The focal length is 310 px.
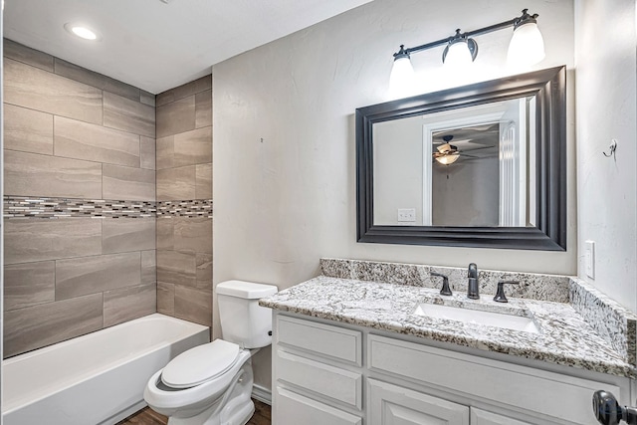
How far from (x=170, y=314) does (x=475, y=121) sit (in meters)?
2.72

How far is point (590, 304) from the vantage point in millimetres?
1053

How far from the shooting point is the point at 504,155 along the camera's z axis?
1.42 metres

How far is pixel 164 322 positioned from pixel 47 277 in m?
0.89

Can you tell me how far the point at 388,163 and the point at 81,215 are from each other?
7.36 feet

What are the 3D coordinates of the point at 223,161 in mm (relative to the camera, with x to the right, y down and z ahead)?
(-694, -371, 2293)

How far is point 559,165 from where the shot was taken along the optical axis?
1298mm

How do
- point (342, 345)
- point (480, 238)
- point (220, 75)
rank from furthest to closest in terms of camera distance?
point (220, 75)
point (480, 238)
point (342, 345)

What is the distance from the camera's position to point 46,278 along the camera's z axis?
2.14 metres

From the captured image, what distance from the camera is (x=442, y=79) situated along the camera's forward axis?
1533 millimetres

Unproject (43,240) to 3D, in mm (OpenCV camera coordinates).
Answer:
(-1866, 189, 2129)

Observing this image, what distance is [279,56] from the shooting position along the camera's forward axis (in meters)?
2.04

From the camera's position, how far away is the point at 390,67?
1.67m

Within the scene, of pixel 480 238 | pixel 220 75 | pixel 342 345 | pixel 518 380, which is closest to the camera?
pixel 518 380

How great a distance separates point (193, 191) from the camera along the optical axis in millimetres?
2564

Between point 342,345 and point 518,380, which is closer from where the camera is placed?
point 518,380

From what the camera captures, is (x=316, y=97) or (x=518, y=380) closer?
(x=518, y=380)

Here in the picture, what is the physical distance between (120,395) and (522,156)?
2.54 metres

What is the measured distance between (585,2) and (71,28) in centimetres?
261

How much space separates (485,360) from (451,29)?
57.4 inches

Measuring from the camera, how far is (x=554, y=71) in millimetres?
1302

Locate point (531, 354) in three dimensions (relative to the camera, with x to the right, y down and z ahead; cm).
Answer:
(61, 40, 89)

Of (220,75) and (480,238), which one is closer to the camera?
(480,238)
